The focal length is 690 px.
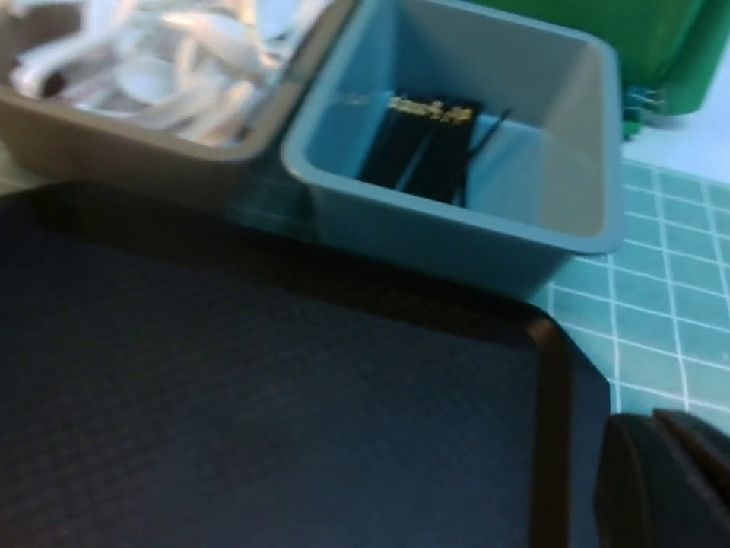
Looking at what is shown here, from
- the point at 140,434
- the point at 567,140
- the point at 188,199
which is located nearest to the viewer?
the point at 140,434

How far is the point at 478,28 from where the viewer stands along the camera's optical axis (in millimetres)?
633

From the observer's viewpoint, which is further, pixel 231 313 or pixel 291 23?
pixel 291 23

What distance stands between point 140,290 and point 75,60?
179 mm

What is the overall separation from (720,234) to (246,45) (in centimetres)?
43.1

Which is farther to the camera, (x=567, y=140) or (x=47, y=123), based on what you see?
(x=567, y=140)

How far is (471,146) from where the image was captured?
63.4cm

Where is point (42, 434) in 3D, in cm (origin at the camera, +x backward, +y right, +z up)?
(-37.9, -17.2, -8.6)

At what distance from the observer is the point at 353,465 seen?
0.389 meters

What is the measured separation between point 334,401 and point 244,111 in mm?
210

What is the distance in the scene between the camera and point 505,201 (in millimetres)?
585

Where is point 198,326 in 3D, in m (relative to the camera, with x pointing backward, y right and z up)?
(-0.446, -0.106, -0.034)

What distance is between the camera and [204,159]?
43.5 cm

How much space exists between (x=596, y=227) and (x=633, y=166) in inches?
9.71

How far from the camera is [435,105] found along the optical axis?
66.0cm

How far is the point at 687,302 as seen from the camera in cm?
53.1

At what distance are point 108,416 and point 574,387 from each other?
271 mm

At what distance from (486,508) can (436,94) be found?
425mm

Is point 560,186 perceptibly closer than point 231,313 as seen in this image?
No

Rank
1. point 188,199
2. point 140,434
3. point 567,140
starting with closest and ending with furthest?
point 140,434
point 188,199
point 567,140

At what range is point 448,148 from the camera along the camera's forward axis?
614mm

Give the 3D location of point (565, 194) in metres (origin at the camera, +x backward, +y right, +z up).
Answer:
(-0.542, 0.159, 0.063)

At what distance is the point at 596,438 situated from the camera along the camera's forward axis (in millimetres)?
389
